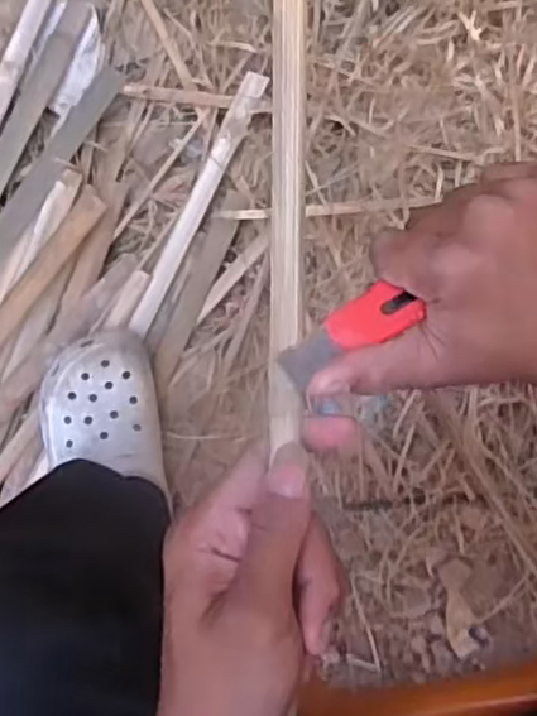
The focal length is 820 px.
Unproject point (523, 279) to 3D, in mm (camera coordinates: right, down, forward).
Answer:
(100, -31, 318)

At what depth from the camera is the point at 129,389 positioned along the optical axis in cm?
73.1

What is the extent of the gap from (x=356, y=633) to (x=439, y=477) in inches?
6.81

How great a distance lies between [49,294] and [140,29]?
273mm

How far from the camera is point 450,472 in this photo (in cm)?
77.9

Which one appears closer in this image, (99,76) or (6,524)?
(6,524)

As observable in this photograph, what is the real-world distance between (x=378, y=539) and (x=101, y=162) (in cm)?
44.9

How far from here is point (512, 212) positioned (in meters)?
0.32

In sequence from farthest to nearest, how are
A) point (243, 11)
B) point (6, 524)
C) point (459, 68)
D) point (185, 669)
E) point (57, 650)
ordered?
point (243, 11) > point (459, 68) > point (6, 524) > point (57, 650) > point (185, 669)

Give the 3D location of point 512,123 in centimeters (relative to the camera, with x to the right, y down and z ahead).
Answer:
(20.7, -19.9, 68.5)

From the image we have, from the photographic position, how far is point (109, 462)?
71.0cm

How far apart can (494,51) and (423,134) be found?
95 millimetres

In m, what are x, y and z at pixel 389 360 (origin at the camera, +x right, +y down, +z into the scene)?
(0.048, 0.001, 0.323)

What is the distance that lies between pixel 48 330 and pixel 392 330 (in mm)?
515

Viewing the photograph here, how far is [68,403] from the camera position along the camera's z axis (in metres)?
0.73

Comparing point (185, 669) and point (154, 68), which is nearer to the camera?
point (185, 669)

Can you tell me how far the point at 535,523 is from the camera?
757mm

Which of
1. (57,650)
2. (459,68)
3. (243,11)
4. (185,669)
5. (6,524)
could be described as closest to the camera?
(185,669)

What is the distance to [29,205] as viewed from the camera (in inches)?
30.96

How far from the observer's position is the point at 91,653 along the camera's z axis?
1.254 feet

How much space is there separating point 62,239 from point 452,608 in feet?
1.67

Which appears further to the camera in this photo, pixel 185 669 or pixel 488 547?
pixel 488 547

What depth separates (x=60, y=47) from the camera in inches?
30.98
